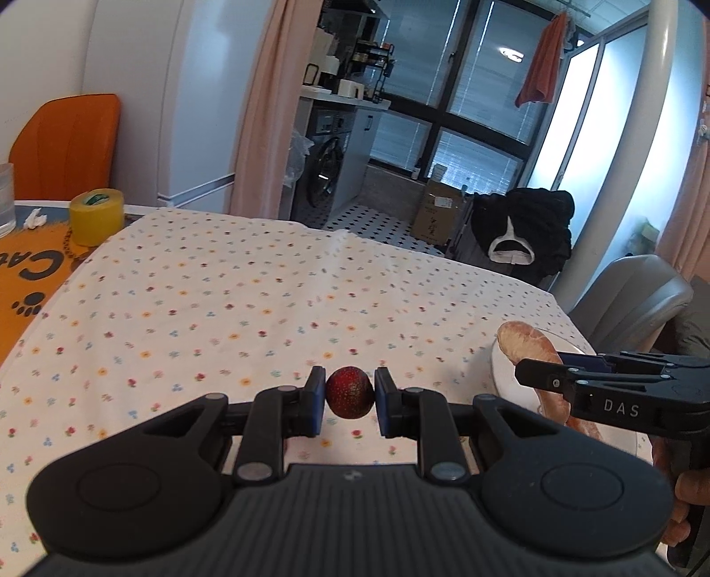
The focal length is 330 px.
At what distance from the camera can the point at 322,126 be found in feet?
4.965

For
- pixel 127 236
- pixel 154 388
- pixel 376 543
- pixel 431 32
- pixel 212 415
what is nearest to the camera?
pixel 376 543

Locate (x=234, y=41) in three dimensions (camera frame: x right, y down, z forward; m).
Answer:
(-0.344, -0.749, 0.703)

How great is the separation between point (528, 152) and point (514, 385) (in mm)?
2609

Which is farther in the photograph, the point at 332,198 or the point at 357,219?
the point at 357,219

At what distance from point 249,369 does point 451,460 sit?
0.702 ft

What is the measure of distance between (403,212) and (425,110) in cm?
90.9

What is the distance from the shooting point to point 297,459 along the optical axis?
0.200 metres

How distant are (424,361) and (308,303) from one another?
0.128m

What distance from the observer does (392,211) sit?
9.046ft

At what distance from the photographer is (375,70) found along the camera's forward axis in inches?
88.77

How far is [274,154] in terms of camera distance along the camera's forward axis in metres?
1.116

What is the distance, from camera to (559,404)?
17.8 cm

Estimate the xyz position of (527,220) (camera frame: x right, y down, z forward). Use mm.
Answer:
(649, -282, 1076)

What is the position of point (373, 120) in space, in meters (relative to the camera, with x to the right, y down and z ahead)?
(0.165, -1.354, 2.277)

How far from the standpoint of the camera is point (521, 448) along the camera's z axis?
0.062 m

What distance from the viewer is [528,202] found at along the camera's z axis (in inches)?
43.02

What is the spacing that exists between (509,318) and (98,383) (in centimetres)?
47.3

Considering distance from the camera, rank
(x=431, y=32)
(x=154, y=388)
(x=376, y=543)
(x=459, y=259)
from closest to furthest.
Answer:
(x=376, y=543), (x=154, y=388), (x=459, y=259), (x=431, y=32)

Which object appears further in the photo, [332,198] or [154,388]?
[332,198]

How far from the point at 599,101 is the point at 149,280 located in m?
2.059

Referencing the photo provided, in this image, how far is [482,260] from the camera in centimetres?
119.5

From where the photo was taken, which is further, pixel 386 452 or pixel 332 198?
pixel 332 198
